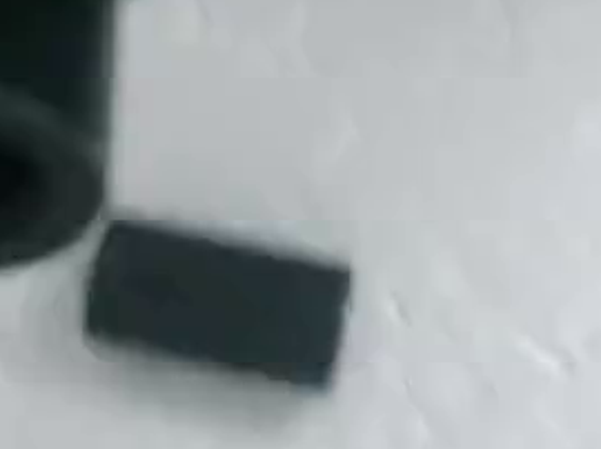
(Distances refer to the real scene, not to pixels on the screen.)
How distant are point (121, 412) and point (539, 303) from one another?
12.3 centimetres

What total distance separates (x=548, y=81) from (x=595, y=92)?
0.045 ft

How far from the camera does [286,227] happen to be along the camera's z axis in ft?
0.93

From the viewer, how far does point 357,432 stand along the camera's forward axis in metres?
0.29

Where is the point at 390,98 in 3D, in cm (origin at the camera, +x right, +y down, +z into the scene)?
(2.5, -3.5, 28.2)

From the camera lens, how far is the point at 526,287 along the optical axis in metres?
0.29

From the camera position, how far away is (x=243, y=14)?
0.27m

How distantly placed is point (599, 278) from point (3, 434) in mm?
174

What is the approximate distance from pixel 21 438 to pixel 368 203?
118 mm

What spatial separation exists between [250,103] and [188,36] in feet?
0.08

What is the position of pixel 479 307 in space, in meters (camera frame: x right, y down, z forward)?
(0.050, 0.023, 0.293)

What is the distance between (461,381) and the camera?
296 millimetres

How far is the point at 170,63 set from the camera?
0.27 meters

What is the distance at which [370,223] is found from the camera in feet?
0.94

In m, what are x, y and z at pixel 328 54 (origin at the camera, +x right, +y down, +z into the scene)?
(0.008, -0.047, 0.278)

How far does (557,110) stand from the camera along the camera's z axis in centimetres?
28.8

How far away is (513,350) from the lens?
296 mm

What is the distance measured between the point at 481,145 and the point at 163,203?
0.09 meters
